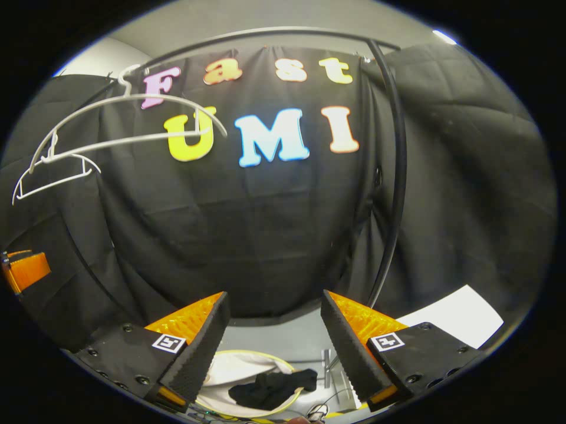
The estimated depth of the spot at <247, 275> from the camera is ninety-three centimetres.
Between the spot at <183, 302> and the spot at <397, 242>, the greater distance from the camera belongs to the spot at <183, 302>.
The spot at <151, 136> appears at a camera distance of seventy-six centimetres.
